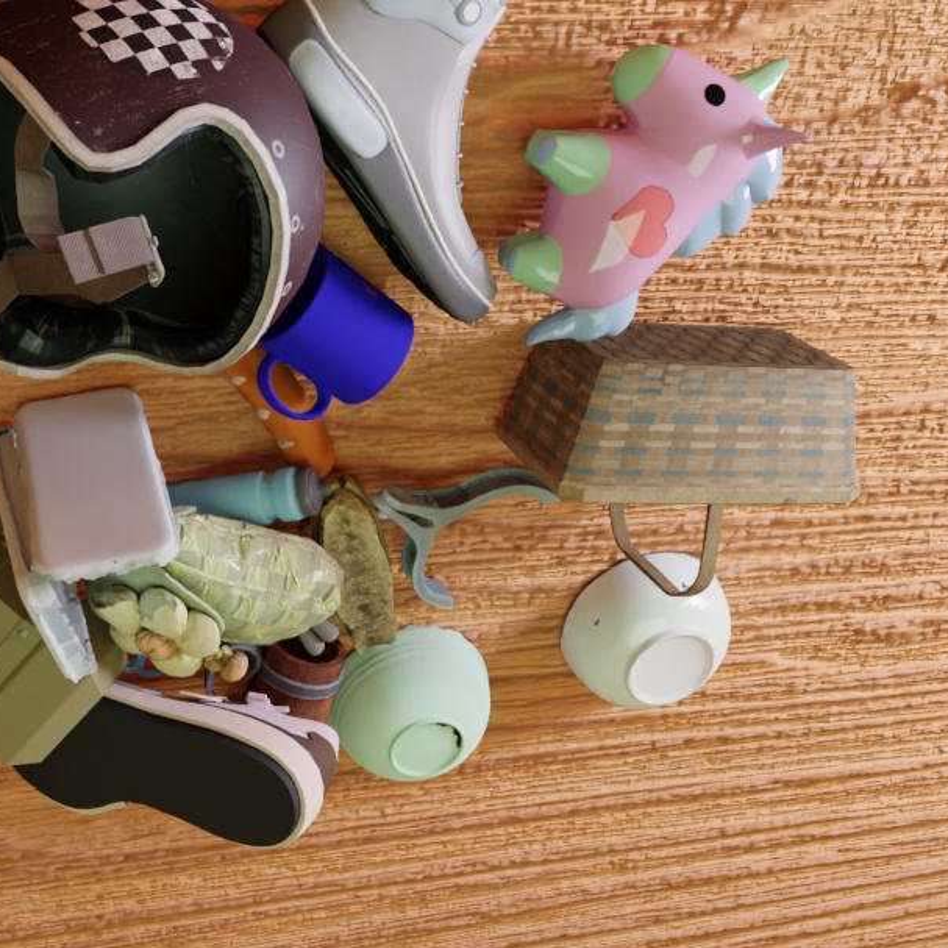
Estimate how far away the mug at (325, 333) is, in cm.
99.1
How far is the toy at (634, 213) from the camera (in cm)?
97.7
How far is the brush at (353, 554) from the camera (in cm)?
114.1
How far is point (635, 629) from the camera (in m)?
1.228
